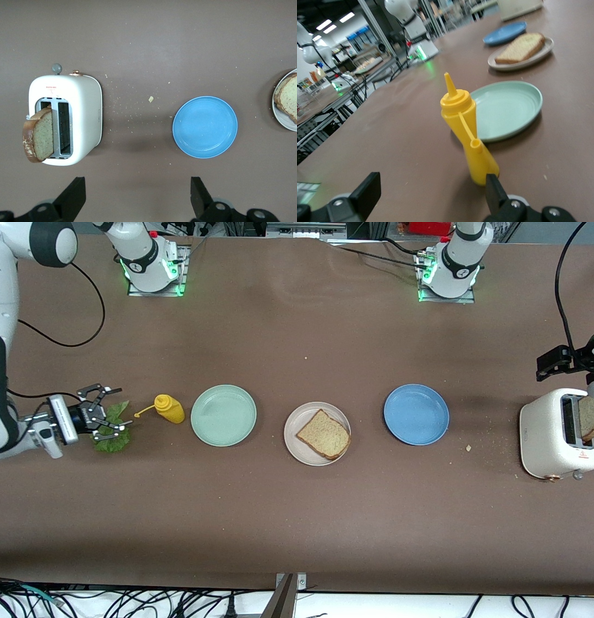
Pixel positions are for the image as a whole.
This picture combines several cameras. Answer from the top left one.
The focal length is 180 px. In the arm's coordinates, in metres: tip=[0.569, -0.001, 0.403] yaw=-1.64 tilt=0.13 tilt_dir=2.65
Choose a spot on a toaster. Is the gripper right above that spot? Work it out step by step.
Toaster: pixel (81, 110)
Spot straight below the gripper: (153, 106)
Offset right in the picture ≈ -0.164 m
Offset up in the picture ≈ 0.016 m (as if seen from straight overhead; perspective puts the point's pixel below the landing spot)
Picture right, in the arm's axes = (cos(yaw), sin(yaw)) = (cos(-1.64), sin(-1.64)) = (-0.069, -0.998)
Picture up, in the arm's axes = (-sin(yaw), cos(yaw)) = (0.998, -0.069)
Move = offset right · picture right + offset up · picture up = -0.164 · (-0.069, -0.998) + 0.016 · (0.998, -0.069) = (0.027, 0.163) m
Target = tip + move = (0.569, -0.001) + (0.027, 0.163) = (0.596, 0.162) m
Distance to move = √(0.027² + 0.163²) = 0.165 m
Lined up (within 0.02 m)? 0.165 ≥ 0.02, so no
